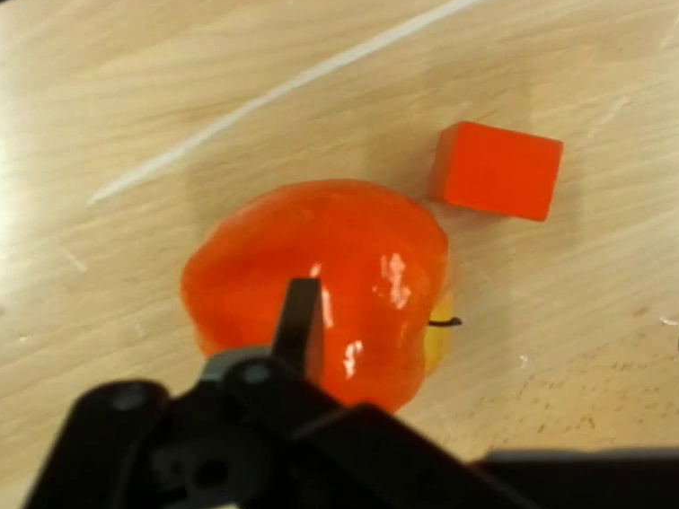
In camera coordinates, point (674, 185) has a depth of 10 in.
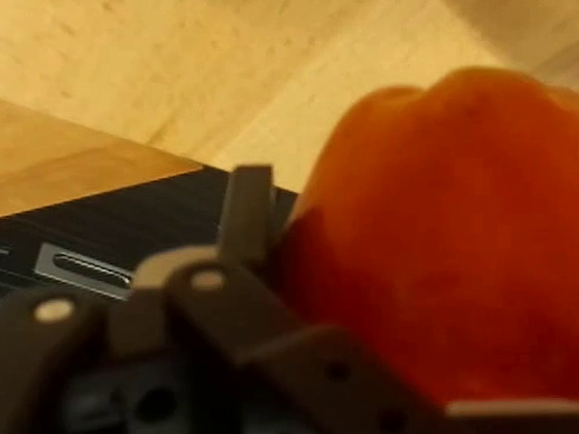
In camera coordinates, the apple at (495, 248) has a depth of 5 in.
